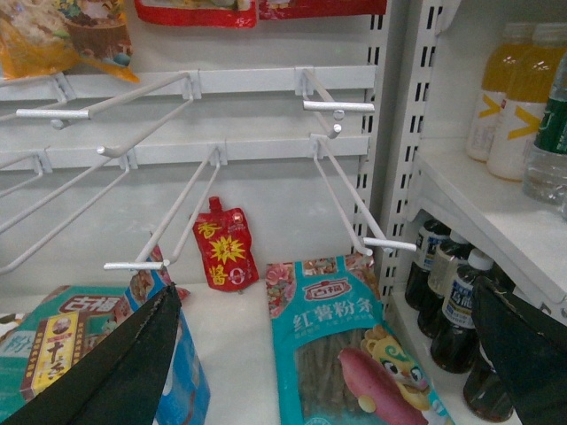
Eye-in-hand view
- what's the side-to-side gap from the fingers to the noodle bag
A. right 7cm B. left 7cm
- A.
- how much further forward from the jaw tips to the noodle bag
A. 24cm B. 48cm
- A.
